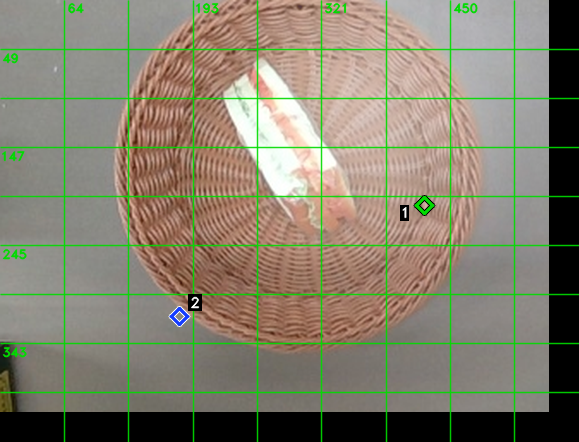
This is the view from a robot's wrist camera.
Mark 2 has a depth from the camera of 62.7 cm.
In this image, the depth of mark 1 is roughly 56.5 cm.
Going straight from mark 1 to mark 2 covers 24.7 cm.
